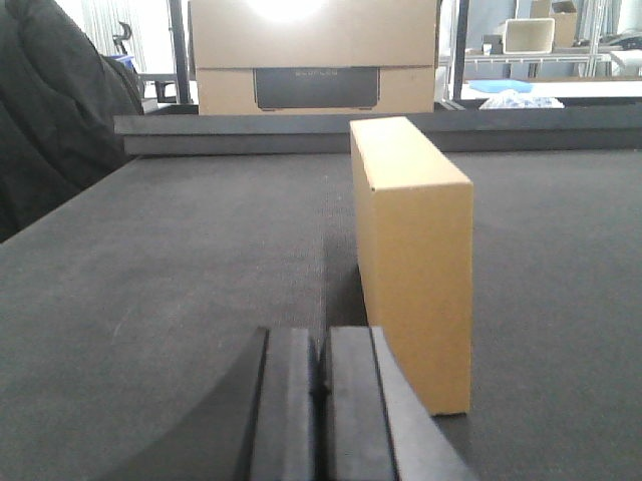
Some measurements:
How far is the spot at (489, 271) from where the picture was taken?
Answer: 51.3 cm
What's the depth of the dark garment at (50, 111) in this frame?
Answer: 108.9 cm
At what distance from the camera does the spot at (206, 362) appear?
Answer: 37.8 cm
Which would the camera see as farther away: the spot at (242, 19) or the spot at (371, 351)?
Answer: the spot at (242, 19)
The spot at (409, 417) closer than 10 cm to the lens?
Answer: yes
